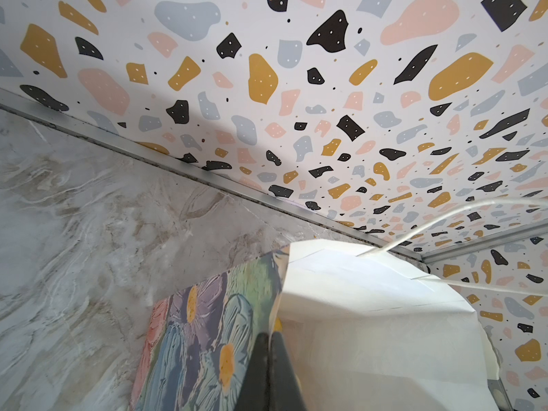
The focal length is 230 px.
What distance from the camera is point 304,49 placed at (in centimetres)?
27.2

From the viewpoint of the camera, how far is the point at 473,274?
0.74 m

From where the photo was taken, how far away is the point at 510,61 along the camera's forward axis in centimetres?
29.4

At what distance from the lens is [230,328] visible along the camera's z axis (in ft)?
0.37

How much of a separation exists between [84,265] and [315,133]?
36.0 cm

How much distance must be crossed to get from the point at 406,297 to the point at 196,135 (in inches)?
13.65

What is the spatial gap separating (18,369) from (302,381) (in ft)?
0.90

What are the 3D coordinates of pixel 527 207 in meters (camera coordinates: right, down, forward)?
(0.624, 0.004, 0.582)

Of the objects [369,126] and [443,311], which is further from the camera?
[369,126]

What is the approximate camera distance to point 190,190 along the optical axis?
383 mm

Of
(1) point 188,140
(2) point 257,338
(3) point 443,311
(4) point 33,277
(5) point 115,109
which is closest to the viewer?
(2) point 257,338

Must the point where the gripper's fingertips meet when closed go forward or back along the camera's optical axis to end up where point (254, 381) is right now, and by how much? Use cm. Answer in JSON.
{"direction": "back", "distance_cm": 2.6}

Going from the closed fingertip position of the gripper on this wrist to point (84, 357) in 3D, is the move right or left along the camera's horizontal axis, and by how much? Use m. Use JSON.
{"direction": "left", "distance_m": 0.201}

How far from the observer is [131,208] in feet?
1.05

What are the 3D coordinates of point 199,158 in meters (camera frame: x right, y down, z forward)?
(-0.136, -0.079, 0.416)

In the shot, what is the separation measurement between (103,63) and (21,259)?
22.6cm

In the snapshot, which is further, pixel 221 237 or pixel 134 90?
pixel 221 237

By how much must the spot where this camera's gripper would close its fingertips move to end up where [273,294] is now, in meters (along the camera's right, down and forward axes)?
(0.003, -0.020, 0.002)

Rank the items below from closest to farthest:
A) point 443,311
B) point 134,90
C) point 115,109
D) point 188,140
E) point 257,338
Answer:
point 257,338
point 443,311
point 134,90
point 115,109
point 188,140

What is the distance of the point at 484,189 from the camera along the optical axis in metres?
0.52

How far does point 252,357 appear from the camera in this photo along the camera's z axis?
3.01 inches

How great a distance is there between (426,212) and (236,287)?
2.070 feet

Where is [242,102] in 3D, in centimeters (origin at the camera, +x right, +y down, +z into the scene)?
(-4.5, -13.4, 32.6)

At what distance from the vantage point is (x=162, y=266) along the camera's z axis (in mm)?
313

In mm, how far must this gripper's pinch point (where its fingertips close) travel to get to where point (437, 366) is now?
183

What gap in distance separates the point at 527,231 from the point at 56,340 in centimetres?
103.8

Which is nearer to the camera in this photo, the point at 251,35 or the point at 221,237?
the point at 251,35
